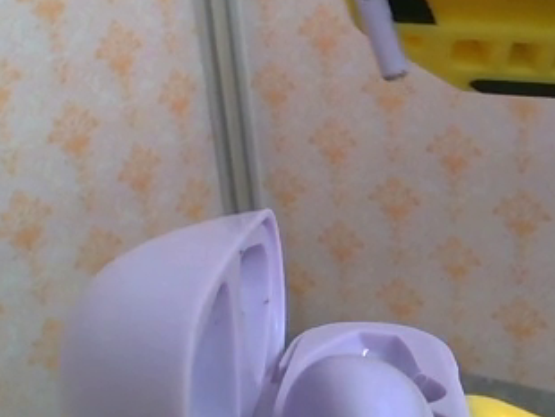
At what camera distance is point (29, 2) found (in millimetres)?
612

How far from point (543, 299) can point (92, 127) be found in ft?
1.589

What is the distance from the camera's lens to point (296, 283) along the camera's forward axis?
0.892 m

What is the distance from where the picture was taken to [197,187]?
827 millimetres

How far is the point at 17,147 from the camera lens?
622mm

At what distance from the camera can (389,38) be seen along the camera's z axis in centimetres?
13.7

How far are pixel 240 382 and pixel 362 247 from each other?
0.755 metres

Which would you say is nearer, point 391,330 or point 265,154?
point 391,330

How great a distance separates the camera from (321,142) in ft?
2.602

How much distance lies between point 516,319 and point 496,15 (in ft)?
2.141

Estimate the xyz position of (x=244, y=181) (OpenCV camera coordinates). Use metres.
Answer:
(-0.037, -0.033, 0.846)

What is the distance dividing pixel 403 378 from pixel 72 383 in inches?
1.06

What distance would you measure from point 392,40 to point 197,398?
9.7 cm

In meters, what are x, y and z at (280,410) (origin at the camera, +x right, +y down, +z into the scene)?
(0.000, 0.019, 0.068)

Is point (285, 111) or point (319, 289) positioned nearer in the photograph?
point (285, 111)

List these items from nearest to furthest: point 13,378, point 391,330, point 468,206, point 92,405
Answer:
point 92,405 < point 391,330 < point 13,378 < point 468,206

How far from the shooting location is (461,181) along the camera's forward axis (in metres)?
0.716

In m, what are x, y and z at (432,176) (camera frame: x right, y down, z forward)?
(0.164, -0.034, 0.732)

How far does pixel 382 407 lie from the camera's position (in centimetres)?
5.6

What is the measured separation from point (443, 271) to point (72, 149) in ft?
1.322

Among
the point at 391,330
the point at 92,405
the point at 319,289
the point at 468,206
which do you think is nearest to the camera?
the point at 92,405

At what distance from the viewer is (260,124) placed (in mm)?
830
